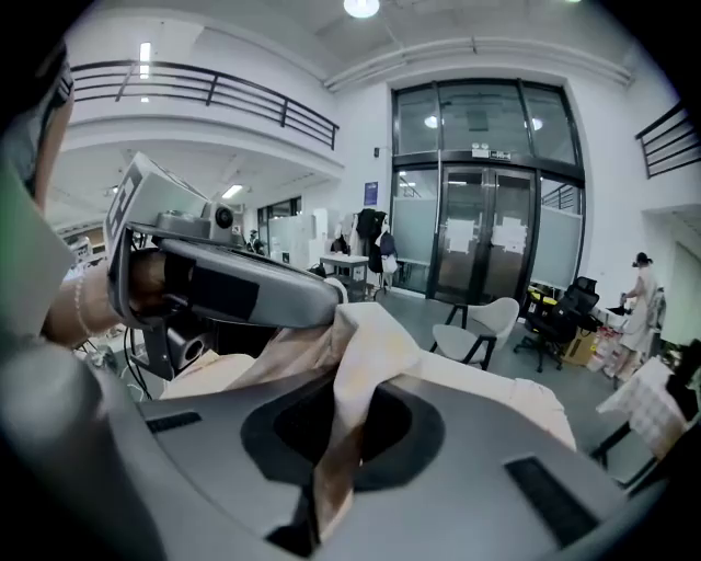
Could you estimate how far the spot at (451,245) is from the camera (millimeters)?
2608 millimeters
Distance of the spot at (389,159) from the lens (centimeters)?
266.1 centimeters
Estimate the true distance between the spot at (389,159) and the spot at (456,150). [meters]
1.220 meters
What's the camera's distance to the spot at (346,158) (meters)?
3.006 meters
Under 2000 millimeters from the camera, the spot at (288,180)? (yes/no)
No
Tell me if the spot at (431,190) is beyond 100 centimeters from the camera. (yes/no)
Yes
